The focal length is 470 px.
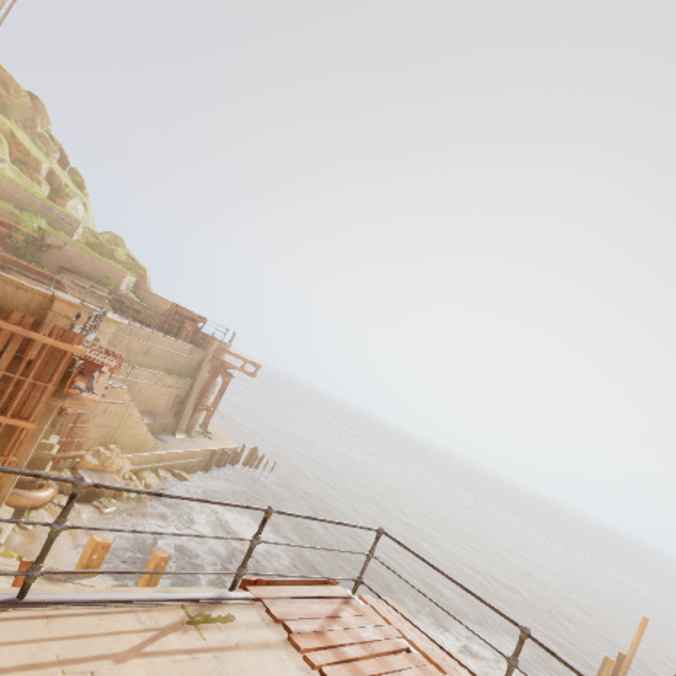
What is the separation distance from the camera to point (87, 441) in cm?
2112

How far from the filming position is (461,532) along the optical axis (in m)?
58.5

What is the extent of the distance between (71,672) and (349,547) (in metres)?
32.5

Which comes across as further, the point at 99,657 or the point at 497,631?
the point at 497,631

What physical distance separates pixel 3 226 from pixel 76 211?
43.3ft

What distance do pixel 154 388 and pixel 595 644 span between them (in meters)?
39.0

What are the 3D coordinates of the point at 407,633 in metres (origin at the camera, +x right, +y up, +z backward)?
(0.92, -3.79, -5.80)

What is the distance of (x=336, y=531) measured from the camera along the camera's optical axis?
117 ft

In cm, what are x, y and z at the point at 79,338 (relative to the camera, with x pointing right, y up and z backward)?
(-586, -3, -1142)

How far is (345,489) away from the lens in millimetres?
53322

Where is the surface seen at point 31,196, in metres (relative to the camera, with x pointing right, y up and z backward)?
(-16.85, 7.80, -28.17)

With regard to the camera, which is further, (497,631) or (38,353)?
(497,631)

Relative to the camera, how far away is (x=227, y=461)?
117ft

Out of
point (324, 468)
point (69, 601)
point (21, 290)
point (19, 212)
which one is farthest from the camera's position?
point (324, 468)

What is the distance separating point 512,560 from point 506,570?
836cm

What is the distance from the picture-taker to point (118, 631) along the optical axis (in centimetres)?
387

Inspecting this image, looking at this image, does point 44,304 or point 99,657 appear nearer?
point 99,657

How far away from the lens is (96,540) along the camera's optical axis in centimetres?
1215

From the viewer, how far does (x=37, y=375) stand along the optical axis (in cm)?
1107

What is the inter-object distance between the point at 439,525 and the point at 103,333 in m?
47.9

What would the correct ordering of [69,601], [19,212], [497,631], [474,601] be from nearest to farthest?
[69,601], [19,212], [497,631], [474,601]

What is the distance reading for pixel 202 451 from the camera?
3208cm

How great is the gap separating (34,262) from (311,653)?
29.3 meters
